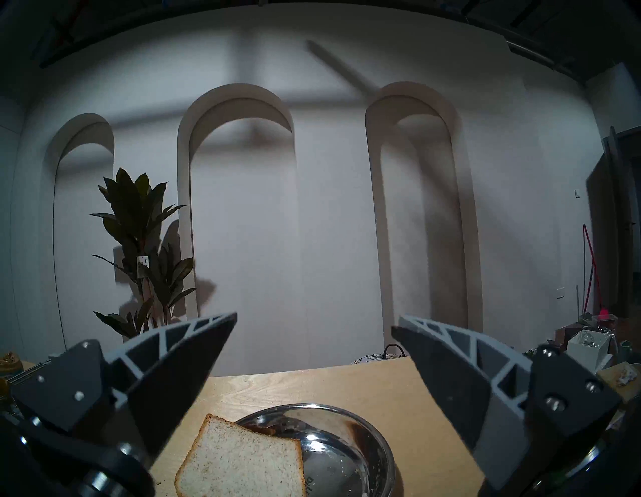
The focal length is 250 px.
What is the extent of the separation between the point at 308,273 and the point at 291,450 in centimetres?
134.4

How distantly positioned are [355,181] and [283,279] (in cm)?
84.8

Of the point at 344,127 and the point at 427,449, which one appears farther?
the point at 344,127

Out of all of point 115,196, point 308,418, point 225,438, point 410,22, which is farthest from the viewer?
point 410,22

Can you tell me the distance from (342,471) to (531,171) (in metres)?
2.487

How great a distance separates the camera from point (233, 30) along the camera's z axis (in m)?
1.573

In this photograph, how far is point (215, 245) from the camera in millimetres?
1722

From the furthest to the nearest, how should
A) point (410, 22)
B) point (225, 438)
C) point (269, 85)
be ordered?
1. point (410, 22)
2. point (269, 85)
3. point (225, 438)

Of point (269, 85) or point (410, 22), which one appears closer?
point (269, 85)

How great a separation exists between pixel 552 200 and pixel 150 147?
318.4cm

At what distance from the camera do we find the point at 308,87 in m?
1.612

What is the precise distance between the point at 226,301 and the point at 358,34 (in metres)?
2.260

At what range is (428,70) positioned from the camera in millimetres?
1699

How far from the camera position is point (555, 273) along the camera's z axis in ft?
5.718

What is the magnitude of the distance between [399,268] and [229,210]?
1333mm

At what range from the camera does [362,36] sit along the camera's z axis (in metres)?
1.661

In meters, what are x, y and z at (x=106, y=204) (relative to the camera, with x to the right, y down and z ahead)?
(-1.602, -0.338, 1.627)

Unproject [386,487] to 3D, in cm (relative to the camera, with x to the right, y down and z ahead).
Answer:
(6.0, 20.6, 17.3)

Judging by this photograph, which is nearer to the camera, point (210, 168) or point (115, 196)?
point (115, 196)

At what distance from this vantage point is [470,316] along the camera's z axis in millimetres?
1807

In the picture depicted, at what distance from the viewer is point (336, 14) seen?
1.649m

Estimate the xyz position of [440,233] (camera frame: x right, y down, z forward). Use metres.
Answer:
(0.972, -0.122, 1.869)

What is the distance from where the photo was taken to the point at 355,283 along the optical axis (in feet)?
5.300
